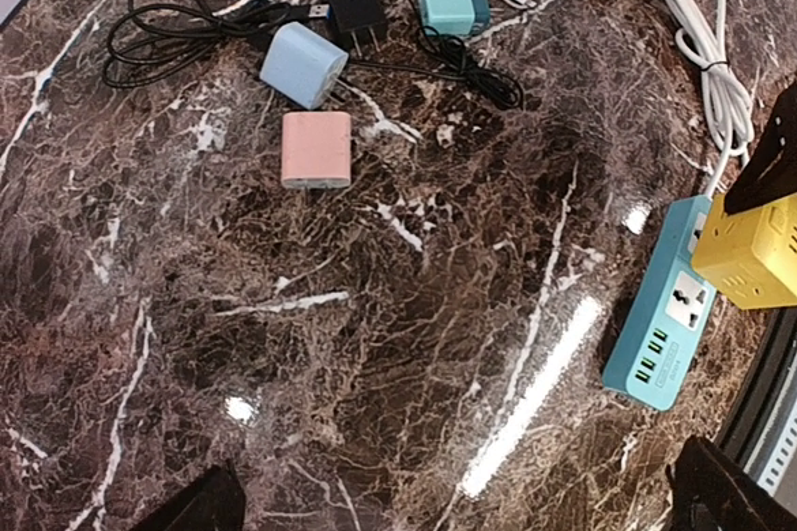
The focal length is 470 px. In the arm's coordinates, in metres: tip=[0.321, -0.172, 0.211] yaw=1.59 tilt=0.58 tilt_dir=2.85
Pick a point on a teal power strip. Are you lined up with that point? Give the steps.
Teal power strip: pixel (658, 342)
Spot straight below the gripper: (372, 376)
Offset right in the image ≈ 0.189 m
Offset up in the image ≈ 0.013 m
Image right, in the arm's axes = (cos(yaw), sin(yaw)) = (cos(1.59), sin(1.59)) = (-0.019, 1.000)
Image up, in the arm's axes = (-sin(yaw), cos(yaw)) = (-1.000, -0.019)
Move = offset right × image right + offset up × image up = 0.189 × (-0.019, 1.000) + 0.013 × (-1.000, -0.019) = (-0.017, 0.189) m
Goal = tip + move = (0.321, -0.172) + (-0.017, 0.189) = (0.304, 0.017) m
Length of the move = √((-0.017)² + 0.189²) = 0.190 m
Lined up (within 0.02 m)? 0.190 ≥ 0.02, so no
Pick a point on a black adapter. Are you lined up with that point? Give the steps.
Black adapter: pixel (356, 21)
Spot straight below the gripper: (372, 376)
Offset right in the image ≈ -0.015 m
Offset up in the image ≈ 0.226 m
Image right, in the arm's axes = (cos(yaw), sin(yaw)) = (cos(1.59), sin(1.59)) = (-0.019, 1.000)
Image up, in the arm's axes = (-sin(yaw), cos(yaw)) = (-1.000, -0.019)
Move = offset right × image right + offset up × image up = -0.015 × (-0.019, 1.000) + 0.226 × (-1.000, -0.019) = (-0.226, -0.019) m
Goal = tip + move = (0.321, -0.172) + (-0.226, -0.019) = (0.095, -0.191) m
Length of the move = √((-0.226)² + (-0.019)²) = 0.227 m
Lined up (within 0.02 m)? 0.227 ≥ 0.02, so no
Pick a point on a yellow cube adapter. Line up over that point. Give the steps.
Yellow cube adapter: pixel (758, 253)
Spot straight below the gripper: (372, 376)
Offset right in the image ≈ 0.192 m
Offset up in the image ≈ 0.062 m
Image right, in the arm's axes = (cos(yaw), sin(yaw)) = (cos(1.59), sin(1.59)) = (-0.019, 1.000)
Image up, in the arm's axes = (-sin(yaw), cos(yaw)) = (-1.000, -0.019)
Move = offset right × image right + offset up × image up = 0.192 × (-0.019, 1.000) + 0.062 × (-1.000, -0.019) = (-0.066, 0.191) m
Goal = tip + move = (0.321, -0.172) + (-0.066, 0.191) = (0.255, 0.019) m
Length of the move = √((-0.066)² + 0.191²) = 0.202 m
Lined up to begin with (within 0.02 m)? 0.202 ≥ 0.02, so no
